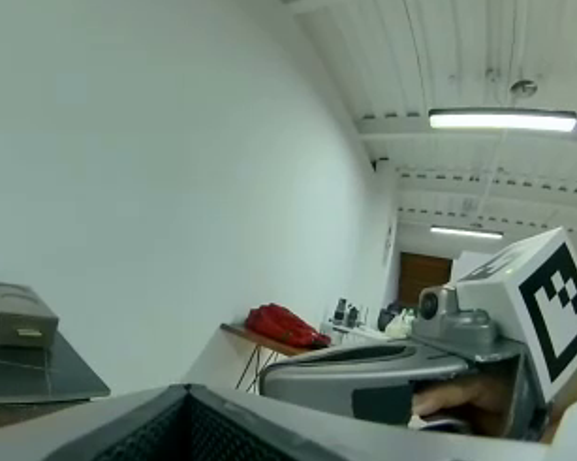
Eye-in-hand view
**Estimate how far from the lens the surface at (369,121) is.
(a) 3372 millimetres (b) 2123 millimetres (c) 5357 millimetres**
(a)

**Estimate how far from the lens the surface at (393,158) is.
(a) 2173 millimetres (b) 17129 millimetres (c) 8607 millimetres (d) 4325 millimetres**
(d)

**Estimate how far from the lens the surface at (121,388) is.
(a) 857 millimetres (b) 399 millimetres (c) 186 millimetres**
(a)

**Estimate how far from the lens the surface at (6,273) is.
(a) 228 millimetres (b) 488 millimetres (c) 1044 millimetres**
(b)

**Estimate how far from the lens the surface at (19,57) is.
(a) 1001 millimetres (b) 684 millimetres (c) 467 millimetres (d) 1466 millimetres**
(c)

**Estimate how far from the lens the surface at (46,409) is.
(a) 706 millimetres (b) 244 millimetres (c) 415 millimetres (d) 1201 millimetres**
(b)

